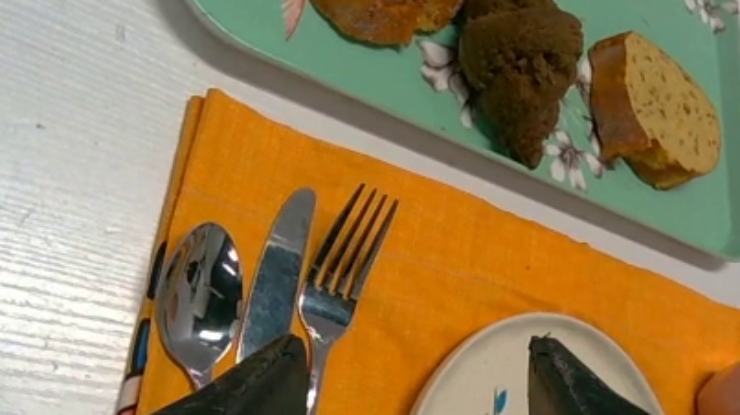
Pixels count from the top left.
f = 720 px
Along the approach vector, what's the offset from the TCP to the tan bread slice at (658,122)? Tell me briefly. Still 11.4 inches.
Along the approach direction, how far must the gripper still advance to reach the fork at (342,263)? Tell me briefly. The fork at (342,263): 4.7 inches.
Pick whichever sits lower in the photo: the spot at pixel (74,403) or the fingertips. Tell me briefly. In the photo, the spot at pixel (74,403) appears lower than the fingertips.
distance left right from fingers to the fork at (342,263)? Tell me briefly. Should be 1.5 inches left.
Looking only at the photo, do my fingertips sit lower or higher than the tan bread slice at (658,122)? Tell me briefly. In the photo, the fingertips appear lower than the tan bread slice at (658,122).
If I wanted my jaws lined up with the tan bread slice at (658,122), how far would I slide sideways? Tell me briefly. Approximately 5.6 inches right.
